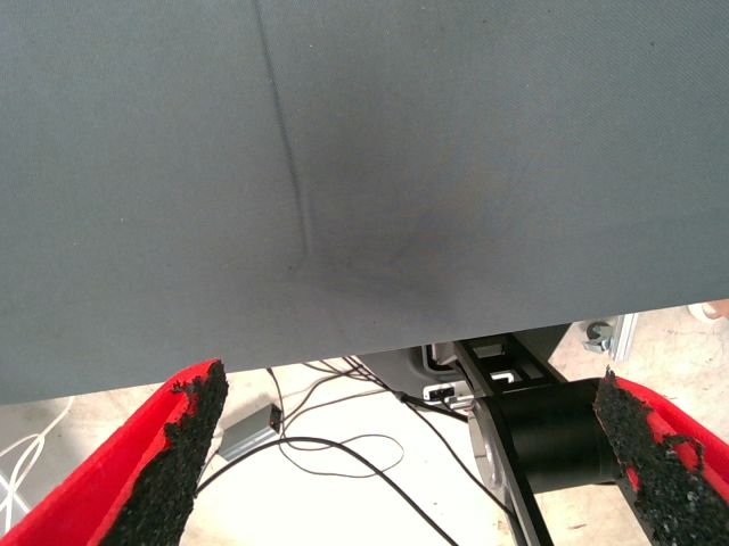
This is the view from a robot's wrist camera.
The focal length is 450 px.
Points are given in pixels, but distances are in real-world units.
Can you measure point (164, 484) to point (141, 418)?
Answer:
0.011 m
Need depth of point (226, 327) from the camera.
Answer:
0.246 m
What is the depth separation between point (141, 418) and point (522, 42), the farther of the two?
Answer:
0.121 m
